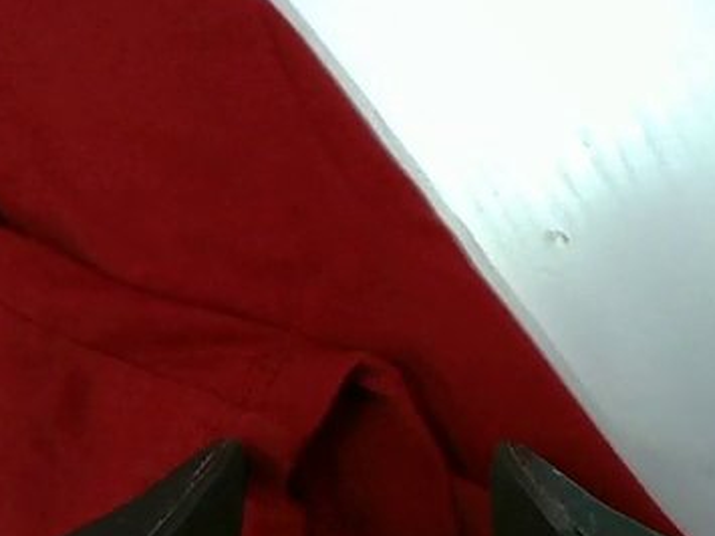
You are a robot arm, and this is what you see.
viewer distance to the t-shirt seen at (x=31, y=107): 19 centimeters
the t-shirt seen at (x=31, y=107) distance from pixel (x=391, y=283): 9 centimeters
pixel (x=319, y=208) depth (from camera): 17 centimeters
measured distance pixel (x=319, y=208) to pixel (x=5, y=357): 8 centimeters
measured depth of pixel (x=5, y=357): 17 centimeters
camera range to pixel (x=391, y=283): 17 centimeters
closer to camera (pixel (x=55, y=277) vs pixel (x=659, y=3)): pixel (x=659, y=3)
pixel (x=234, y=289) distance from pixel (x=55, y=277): 4 centimeters
